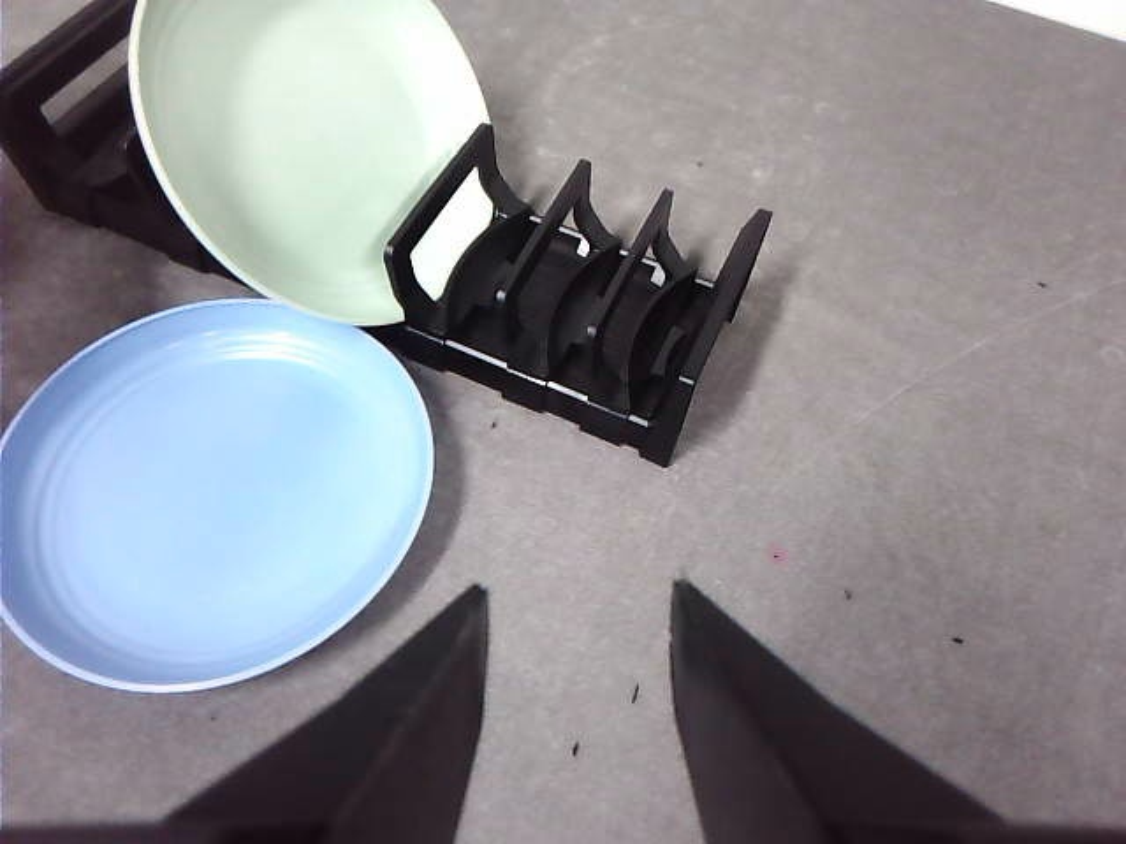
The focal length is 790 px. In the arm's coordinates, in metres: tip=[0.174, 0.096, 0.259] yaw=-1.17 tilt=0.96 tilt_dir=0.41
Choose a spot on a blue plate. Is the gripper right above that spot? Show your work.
Blue plate: at (203, 484)
Going straight down, the gripper lands at: (576, 825)
Error right in the picture ≈ -0.182 m
Error up in the picture ≈ 0.143 m
Picture right, in the arm's axes = (cos(yaw), sin(yaw)) = (cos(-1.17), sin(-1.17)) = (0.390, -0.921)
Picture up, in the arm's axes = (-sin(yaw), cos(yaw)) = (0.921, 0.390)
Move = error right × picture right + error up × picture up = -0.182 × (0.390, -0.921) + 0.143 × (0.921, 0.390) = (0.061, 0.223) m
New position = tip + move = (0.174, 0.096) + (0.061, 0.223) = (0.235, 0.319) m
Distance to move = √(0.061² + 0.223²) = 0.231 m
Lined up (within 0.02 m)? 0.231 ≥ 0.02, so no
